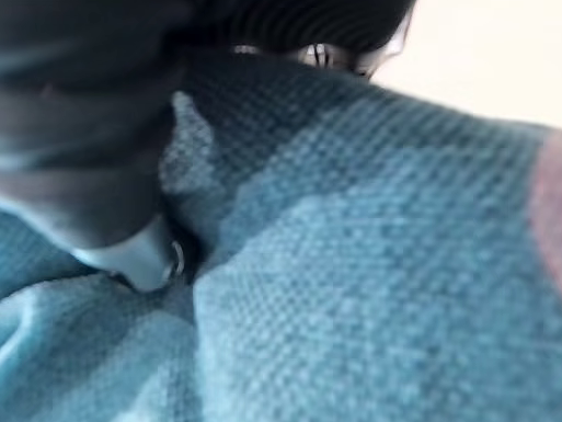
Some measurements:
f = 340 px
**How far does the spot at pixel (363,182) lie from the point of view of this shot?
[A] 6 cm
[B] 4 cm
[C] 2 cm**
A

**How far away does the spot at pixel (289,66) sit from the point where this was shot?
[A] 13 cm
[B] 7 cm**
B

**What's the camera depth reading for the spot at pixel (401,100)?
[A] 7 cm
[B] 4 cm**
A

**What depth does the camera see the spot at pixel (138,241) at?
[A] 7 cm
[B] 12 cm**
A

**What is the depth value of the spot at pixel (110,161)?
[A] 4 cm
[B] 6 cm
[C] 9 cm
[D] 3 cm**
B

